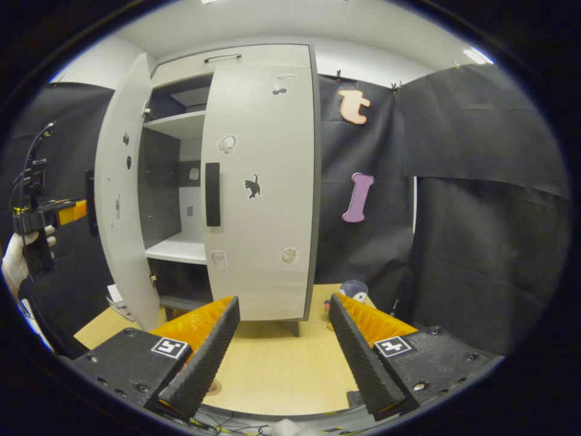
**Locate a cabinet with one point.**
<177, 163>

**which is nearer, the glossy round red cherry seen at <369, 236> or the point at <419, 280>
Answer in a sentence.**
I don't see the glossy round red cherry anywhere in the frame.

